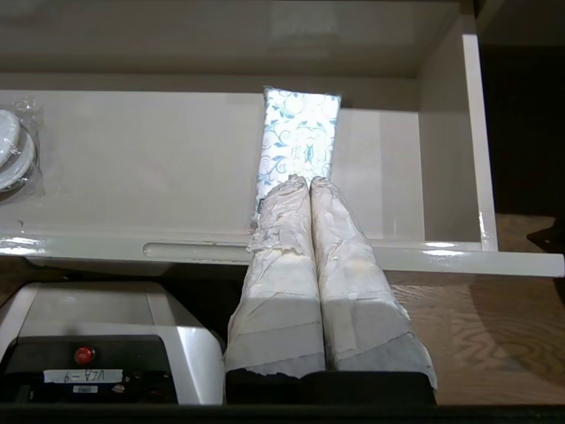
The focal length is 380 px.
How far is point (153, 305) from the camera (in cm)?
63.9
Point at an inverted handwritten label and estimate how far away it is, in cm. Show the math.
Location: (82, 376)
Opposite edges: (44, 376), (122, 376)
Span in pixels = 122 - 44 = 78 px
Real span ≈ 13.2 cm
Depth = focal length · real span / span in pixels = 380 · 13.2 / 78 = 64.3 cm
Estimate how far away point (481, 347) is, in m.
0.865
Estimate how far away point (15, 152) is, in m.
0.520
